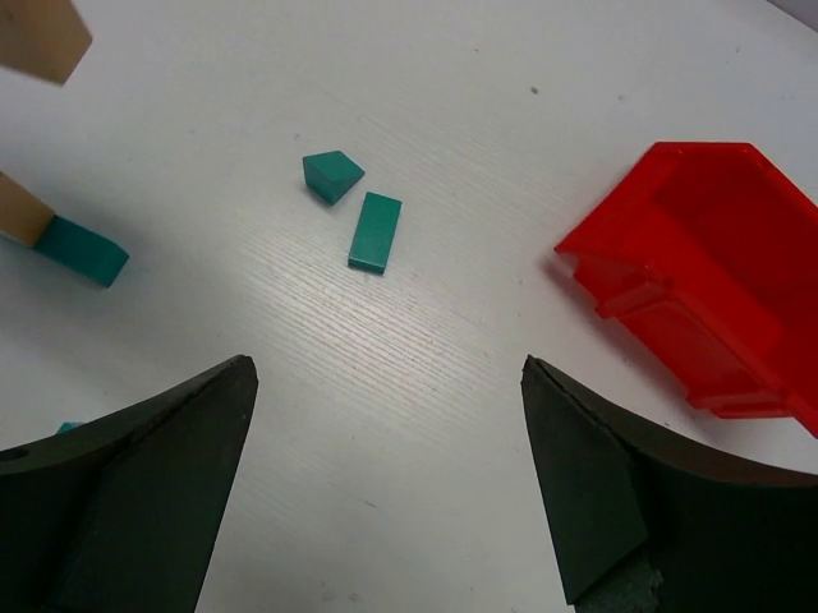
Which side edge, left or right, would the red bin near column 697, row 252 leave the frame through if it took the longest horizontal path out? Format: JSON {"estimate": "left"}
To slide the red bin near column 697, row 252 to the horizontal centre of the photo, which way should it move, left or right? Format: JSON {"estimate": "left"}
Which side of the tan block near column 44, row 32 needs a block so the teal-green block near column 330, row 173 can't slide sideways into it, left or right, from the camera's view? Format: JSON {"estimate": "right"}
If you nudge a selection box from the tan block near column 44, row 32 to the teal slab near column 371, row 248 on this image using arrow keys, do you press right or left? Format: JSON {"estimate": "right"}
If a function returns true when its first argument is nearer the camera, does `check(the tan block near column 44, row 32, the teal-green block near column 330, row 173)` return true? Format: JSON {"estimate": "yes"}
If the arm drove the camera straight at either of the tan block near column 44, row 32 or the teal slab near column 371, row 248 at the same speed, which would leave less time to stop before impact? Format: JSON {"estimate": "the tan block"}
